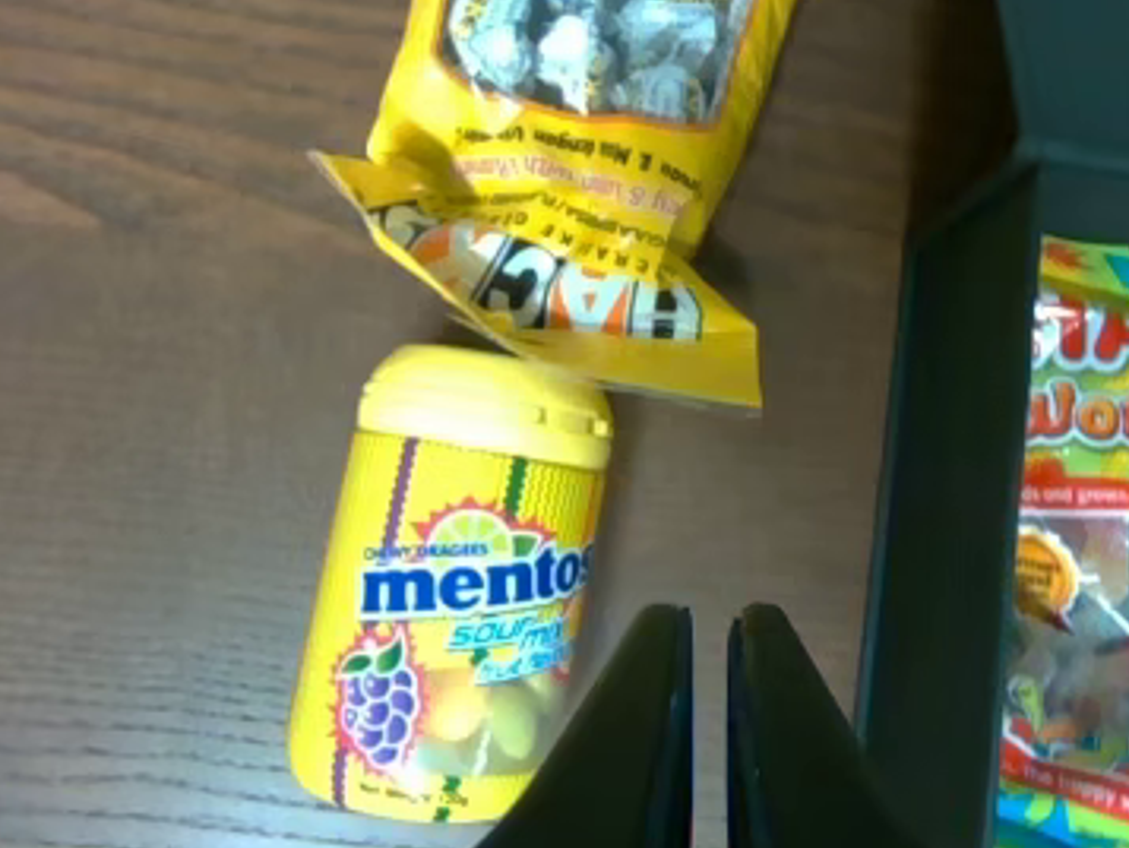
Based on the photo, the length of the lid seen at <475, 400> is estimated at 2.1 inches.
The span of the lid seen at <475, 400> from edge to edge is 0.8 inches.
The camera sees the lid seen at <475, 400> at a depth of 8.3 inches.
